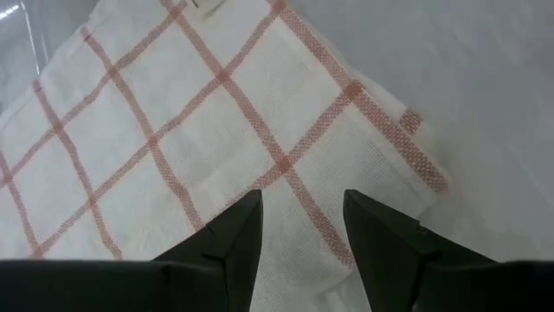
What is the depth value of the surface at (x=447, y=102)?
5.0 inches

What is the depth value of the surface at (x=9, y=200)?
8.2 inches

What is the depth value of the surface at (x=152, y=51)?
7.1 inches

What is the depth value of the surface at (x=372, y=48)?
5.6 inches

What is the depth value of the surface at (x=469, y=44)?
5.0 inches

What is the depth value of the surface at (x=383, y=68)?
5.5 inches

